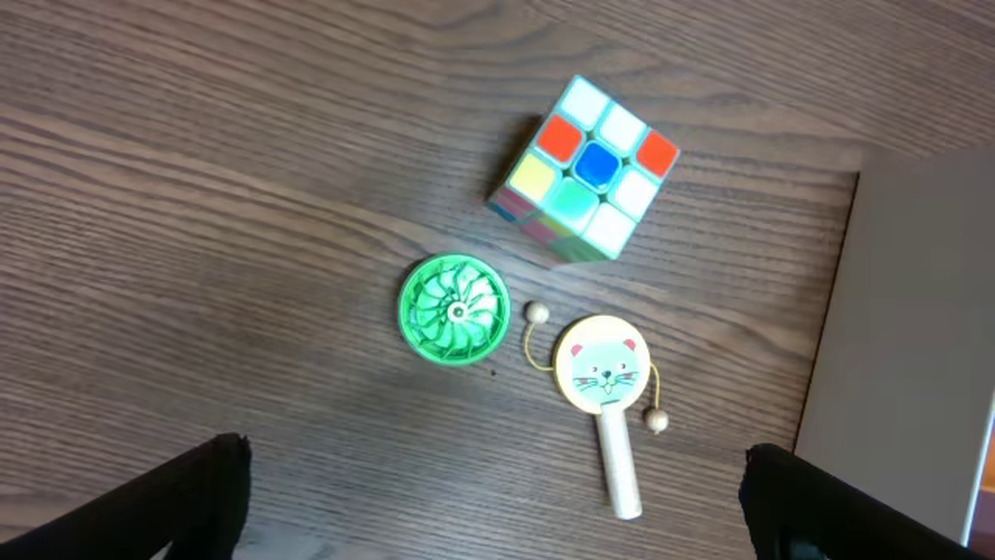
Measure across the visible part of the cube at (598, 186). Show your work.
True size ~ 5.6 cm
Edge pixels: (532, 140), (643, 217)
Size in pixels = sqrt((643 - 532)**2 + (217 - 140)**2) = 135 px
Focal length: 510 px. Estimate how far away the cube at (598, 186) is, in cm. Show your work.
Depth = focal length * true size / size in pixels = 510 * 5.6 / 135 = 21.2 cm
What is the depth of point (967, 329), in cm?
21.2
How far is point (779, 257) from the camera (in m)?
0.284
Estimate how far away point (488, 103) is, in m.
0.255
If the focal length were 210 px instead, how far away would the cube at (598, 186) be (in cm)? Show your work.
Depth = focal length * true size / size in pixels = 210 * 5.6 / 135 = 8.7 cm
